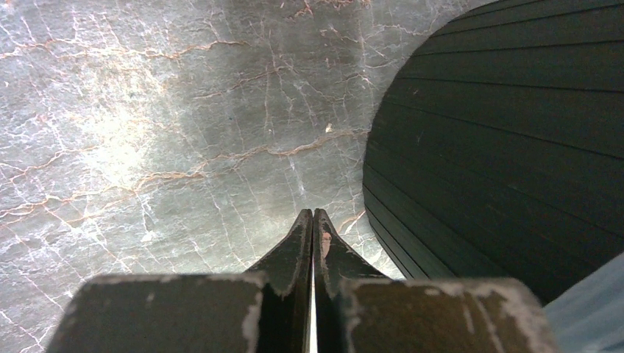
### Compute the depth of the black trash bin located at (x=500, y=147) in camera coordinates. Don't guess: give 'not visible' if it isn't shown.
That's 10.6 cm.

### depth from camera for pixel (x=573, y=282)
That's 8.0 cm.

